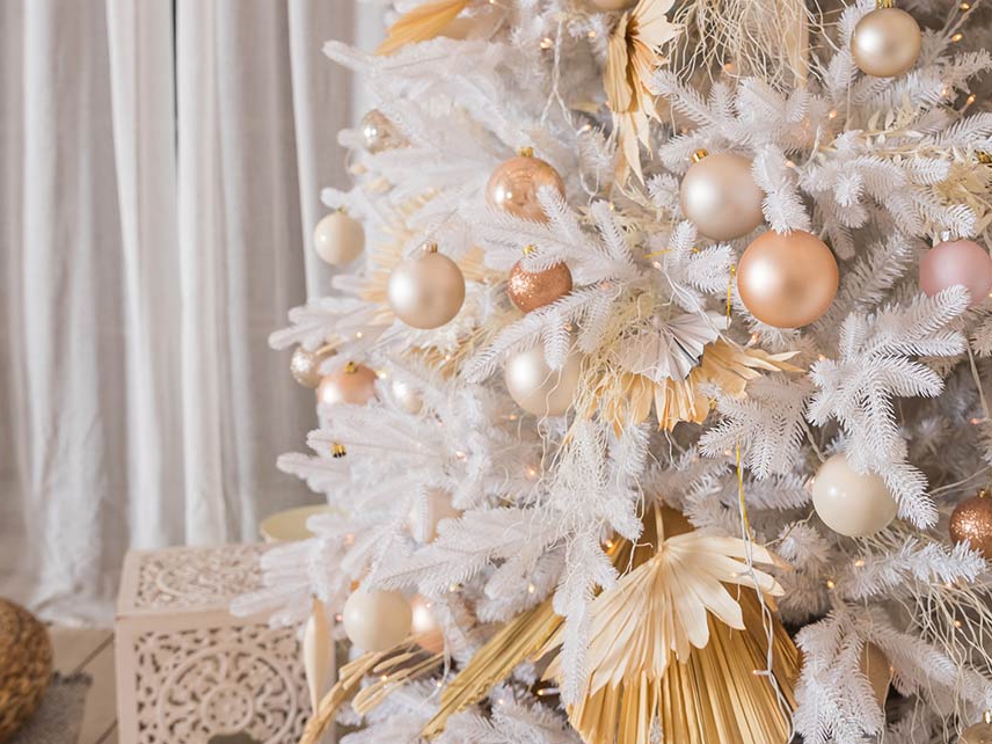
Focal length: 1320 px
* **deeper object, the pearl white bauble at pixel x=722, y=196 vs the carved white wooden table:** the carved white wooden table
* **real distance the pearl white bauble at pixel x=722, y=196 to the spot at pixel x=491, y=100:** 1.0 feet
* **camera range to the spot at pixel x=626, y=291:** 3.7 feet
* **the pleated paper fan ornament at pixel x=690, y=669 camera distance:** 3.6 feet
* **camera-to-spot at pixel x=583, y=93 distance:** 4.1 feet
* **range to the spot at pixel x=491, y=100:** 4.0 feet
